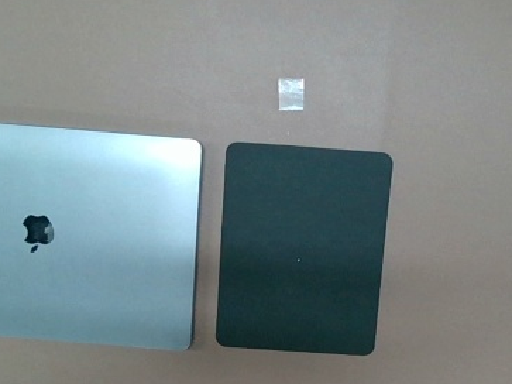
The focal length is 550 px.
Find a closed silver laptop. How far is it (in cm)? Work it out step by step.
Location: (41, 230)
Endpoints: (29, 337), (46, 127)
Apparent size = sqrt((46 - 29)**2 + (337 - 127)**2) = 211 px
True size ~ 20.9 cm
Depth = focal length * true size / apparent size = 550 * 20.9 / 211 = 54.5 cm
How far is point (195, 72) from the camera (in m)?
0.522
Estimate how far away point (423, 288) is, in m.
0.555
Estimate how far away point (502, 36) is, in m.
0.520
